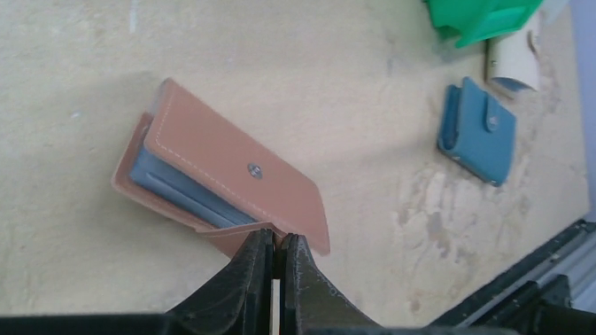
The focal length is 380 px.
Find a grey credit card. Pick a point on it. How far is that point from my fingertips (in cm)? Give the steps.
Where the fingertips would meet: pixel (280, 241), depth ≈ 14.8 cm
Grey credit card: pixel (155, 175), depth ≈ 15.5 cm
Forward = object depth − fingertip depth = 15.5 − 14.8 = 0.7 cm
Right of the fingertips ≈ -5.1 cm
Down from the fingertips ≈ -2.6 cm
Total distance = √(forward² + right² + down²) = √(0.7² + (-5.1)² + (-2.6)²) = 5.8 cm
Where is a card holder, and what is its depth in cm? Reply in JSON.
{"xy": [197, 171], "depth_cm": 15.1}
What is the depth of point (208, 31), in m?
0.226
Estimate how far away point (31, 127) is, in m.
0.174
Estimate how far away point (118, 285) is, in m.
0.194
